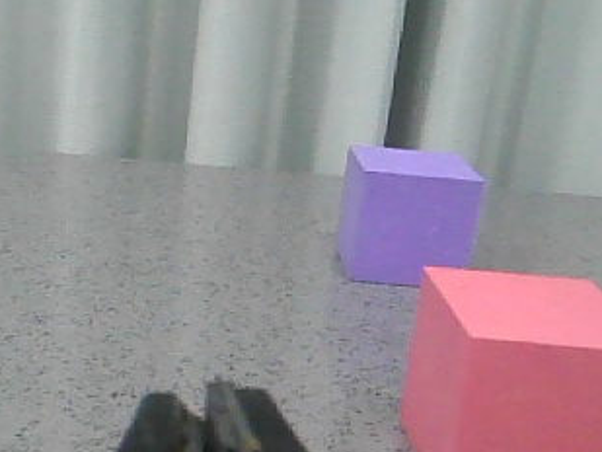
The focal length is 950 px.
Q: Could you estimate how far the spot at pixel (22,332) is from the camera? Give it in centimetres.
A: 39.1
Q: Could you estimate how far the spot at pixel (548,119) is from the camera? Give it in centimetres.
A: 76.0
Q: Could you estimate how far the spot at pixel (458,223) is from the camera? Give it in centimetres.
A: 49.8
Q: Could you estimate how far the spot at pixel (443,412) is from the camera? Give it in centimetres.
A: 31.1
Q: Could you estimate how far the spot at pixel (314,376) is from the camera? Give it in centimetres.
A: 38.6
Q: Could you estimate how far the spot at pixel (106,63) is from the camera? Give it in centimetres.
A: 69.0
